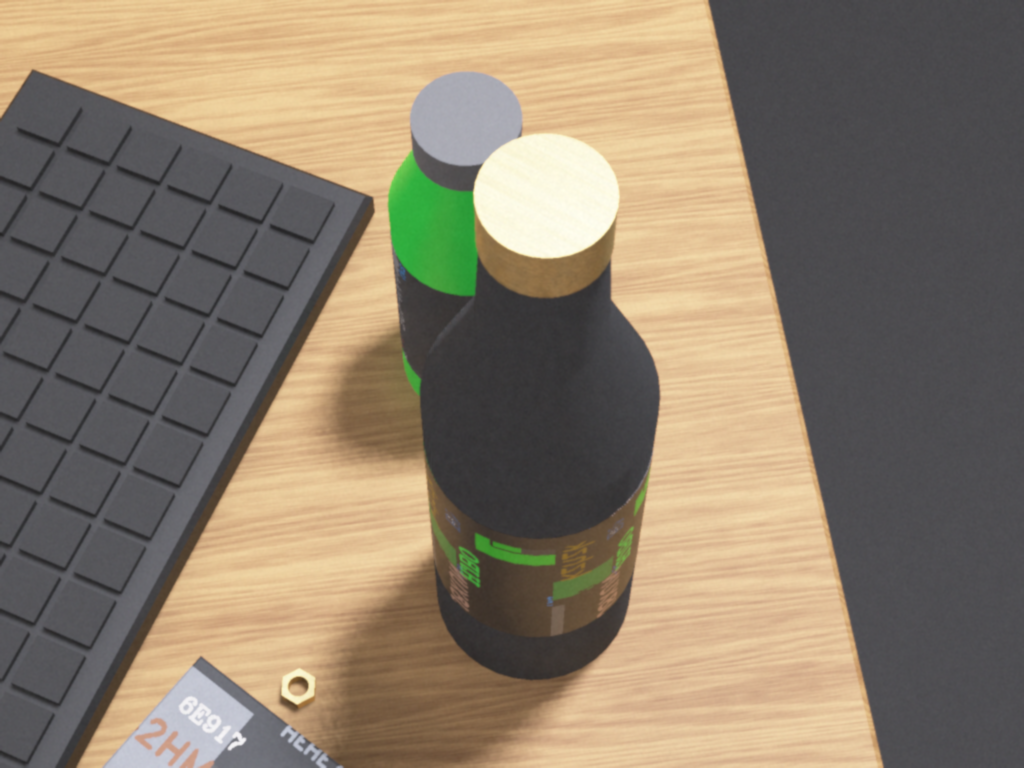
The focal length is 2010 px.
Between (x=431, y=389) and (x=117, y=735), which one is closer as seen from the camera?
(x=431, y=389)

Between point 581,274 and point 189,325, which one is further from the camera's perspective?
point 189,325

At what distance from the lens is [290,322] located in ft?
2.131

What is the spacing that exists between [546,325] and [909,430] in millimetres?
1094

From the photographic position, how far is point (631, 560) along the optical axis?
1.861 feet

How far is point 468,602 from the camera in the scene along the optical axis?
569 millimetres

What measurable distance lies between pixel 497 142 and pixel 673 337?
15.1 centimetres

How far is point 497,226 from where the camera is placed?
414 mm

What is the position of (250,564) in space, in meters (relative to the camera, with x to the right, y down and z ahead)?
(-0.081, 0.056, 0.628)

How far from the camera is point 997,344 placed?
5.001 feet

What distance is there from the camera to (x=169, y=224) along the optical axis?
0.662m

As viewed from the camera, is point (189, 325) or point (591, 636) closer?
point (591, 636)

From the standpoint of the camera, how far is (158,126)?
683 mm

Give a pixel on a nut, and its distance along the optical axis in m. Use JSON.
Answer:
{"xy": [296, 678], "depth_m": 0.608}

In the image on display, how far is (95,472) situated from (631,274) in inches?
7.38

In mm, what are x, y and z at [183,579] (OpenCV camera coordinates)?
(-102, 61, 625)

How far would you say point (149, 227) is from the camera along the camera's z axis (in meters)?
0.662

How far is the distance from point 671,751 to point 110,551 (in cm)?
18.0
